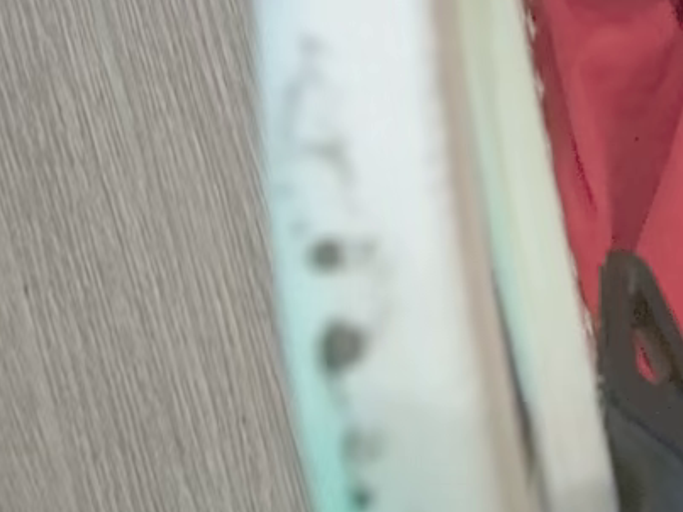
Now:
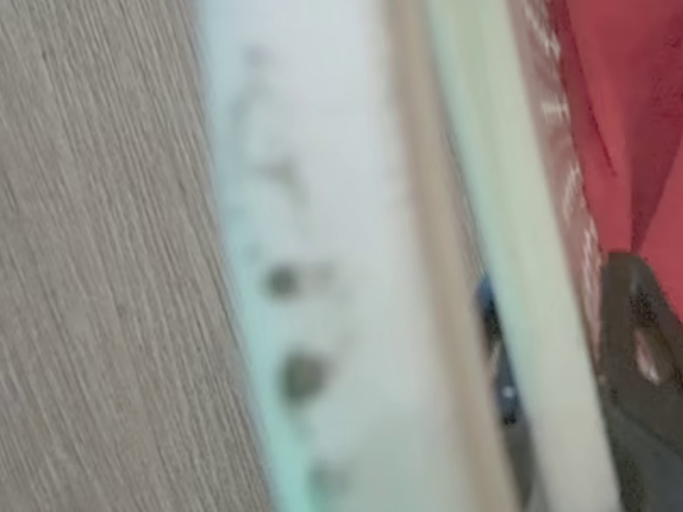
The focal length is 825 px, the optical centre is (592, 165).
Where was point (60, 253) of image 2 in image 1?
out of view
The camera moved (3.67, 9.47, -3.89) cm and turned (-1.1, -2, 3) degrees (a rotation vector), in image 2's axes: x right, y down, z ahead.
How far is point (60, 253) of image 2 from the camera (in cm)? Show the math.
Match in image 1: out of view, so can't triangulate
Depth by eye ≈ 34.2 cm
